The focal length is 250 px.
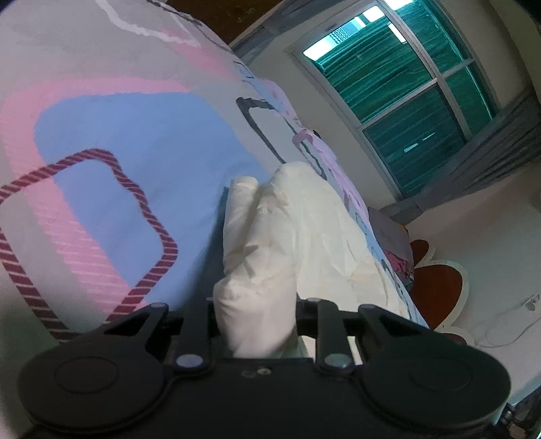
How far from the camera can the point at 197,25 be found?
463 mm

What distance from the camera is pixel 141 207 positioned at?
0.147m

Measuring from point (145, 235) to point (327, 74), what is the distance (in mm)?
1968

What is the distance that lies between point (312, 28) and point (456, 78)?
123.2 centimetres

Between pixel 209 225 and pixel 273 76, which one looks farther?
pixel 273 76

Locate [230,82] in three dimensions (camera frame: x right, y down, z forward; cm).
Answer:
(-6.9, -27.5, 41.1)

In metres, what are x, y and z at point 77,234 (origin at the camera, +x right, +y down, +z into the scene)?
(-0.098, 0.003, 0.104)

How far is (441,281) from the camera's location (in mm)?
1473

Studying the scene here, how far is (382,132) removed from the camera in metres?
1.737

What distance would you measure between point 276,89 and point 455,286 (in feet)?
5.445

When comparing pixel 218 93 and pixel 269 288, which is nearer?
pixel 269 288

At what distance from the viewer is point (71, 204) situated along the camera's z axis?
0.349 feet

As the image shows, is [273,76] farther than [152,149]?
Yes

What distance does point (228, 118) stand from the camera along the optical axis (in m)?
0.326

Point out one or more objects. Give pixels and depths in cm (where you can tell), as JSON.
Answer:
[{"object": "garment", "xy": [298, 243]}, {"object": "bedspread", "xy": [118, 152], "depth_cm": 14.8}]

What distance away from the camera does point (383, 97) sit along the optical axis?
1606 mm

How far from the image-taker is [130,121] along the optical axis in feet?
0.547

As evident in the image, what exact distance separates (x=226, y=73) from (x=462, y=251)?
2027mm
